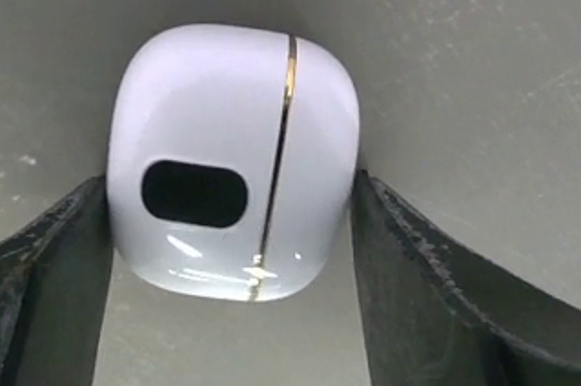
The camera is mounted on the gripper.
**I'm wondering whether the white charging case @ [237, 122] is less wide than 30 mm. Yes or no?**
No.

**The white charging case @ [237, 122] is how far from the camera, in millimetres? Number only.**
122

